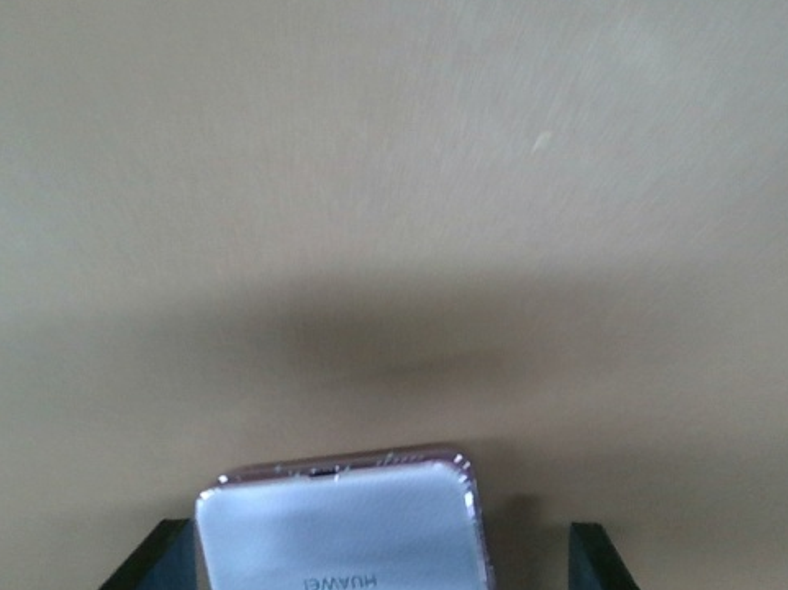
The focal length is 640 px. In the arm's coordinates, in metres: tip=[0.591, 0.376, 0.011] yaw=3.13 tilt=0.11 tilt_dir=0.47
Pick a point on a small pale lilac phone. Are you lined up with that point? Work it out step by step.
Small pale lilac phone: at (344, 576)
Spot straight below the gripper: (383, 537)
Gap right in the image ≈ -0.010 m
Gap up in the image ≈ -0.009 m
Image right, in the arm's axes = (cos(yaw), sin(yaw)) = (cos(3.13), sin(3.13)) = (-1.000, 0.012)
Image up, in the arm's axes = (-sin(yaw), cos(yaw)) = (-0.012, -1.000)
Move = gap right × image right + gap up × image up = -0.010 × (-1.000, 0.012) + (-0.009) × (-0.012, -1.000) = (0.010, 0.009) m
New position = tip + move = (0.591, 0.376) + (0.010, 0.009) = (0.601, 0.385) m
Distance to move = √(0.010² + 0.009²) = 0.013 m
Lined up (within 0.02 m)? 0.013 < 0.02, so yes
